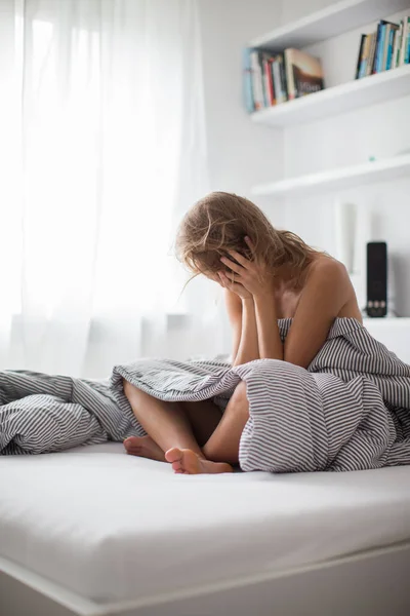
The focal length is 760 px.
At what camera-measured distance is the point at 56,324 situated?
9.01ft

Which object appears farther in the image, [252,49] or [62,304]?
[252,49]

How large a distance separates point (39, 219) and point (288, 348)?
139cm

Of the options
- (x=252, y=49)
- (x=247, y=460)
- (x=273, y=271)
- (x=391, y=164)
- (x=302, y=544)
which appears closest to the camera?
(x=302, y=544)

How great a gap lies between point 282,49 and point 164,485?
8.75 feet

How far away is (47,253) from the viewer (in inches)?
108

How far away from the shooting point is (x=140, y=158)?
3000 millimetres

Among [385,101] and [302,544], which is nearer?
[302,544]

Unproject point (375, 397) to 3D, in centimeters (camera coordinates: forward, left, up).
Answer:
(141, -32, -17)

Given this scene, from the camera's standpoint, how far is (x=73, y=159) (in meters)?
2.81

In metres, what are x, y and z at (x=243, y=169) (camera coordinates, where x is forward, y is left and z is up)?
(3.36, -0.17, 0.61)

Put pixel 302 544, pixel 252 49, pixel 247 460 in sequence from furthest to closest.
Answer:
pixel 252 49 → pixel 247 460 → pixel 302 544

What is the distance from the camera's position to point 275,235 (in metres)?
1.76

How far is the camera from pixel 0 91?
2.68 meters

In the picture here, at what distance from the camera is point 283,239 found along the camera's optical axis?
1.82m

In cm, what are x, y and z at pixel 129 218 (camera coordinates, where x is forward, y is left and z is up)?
(295, 29, 35)

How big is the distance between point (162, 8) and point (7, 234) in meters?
1.14

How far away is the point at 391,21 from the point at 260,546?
257 centimetres

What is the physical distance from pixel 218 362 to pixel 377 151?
1.52 meters

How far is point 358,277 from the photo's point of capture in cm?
302

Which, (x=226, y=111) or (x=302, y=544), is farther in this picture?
(x=226, y=111)

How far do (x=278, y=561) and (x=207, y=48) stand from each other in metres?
2.74

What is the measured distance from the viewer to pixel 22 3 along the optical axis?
8.95 ft
